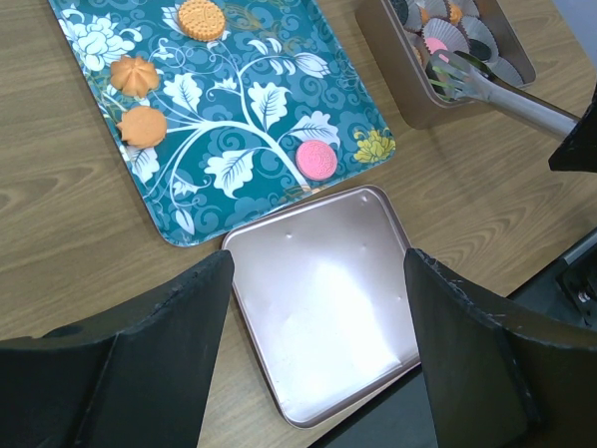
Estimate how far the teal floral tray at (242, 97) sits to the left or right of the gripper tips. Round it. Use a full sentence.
To line the gripper up with the teal floral tray at (242, 97), it needs to move 8 centimeters left.

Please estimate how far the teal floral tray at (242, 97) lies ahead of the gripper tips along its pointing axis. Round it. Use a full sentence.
Projected onto the approach axis, the distance from the fingertips to the teal floral tray at (242, 97) comes to 26 centimeters.

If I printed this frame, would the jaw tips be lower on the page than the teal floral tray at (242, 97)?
Yes.

